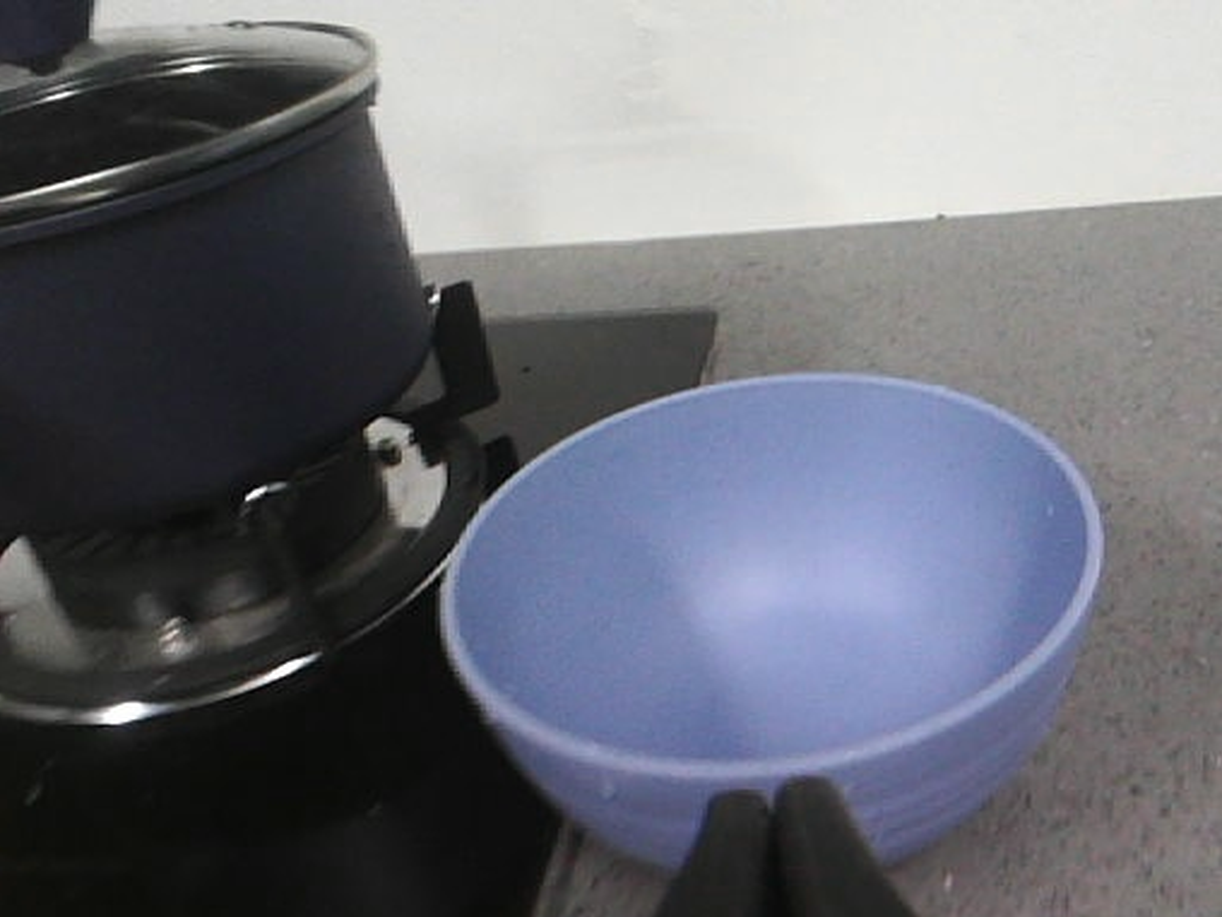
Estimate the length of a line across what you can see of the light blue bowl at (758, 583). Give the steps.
True size ≈ 13.6 cm
Edges: (443, 627), (1088, 612)
Size in pixels = √((1088 - 443)² + (627 - 612)²) = 645 px
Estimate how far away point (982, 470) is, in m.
0.311
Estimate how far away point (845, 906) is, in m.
0.088
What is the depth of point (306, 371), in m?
0.321
